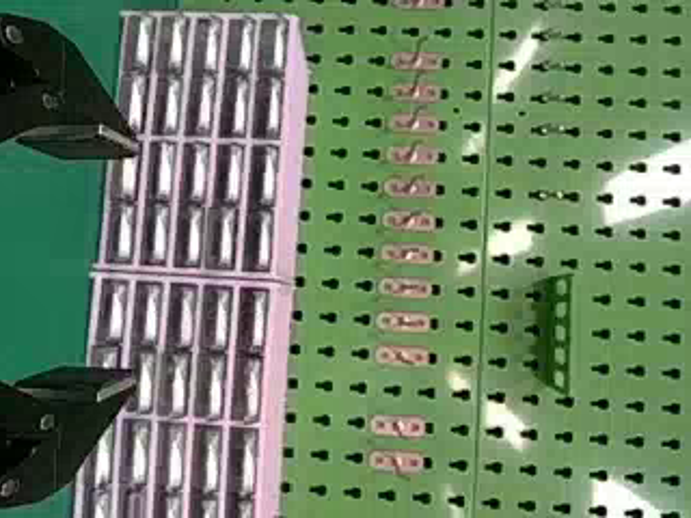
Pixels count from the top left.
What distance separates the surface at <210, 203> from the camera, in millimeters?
roughly 550 millimeters
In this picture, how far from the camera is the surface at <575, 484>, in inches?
roughly 25.7 inches
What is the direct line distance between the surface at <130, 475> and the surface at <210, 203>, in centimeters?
roughly 32.8 centimeters
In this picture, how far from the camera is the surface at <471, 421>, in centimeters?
roughly 66.6 centimeters
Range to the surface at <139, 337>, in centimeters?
roughly 53.8 centimeters
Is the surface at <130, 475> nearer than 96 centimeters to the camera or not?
yep
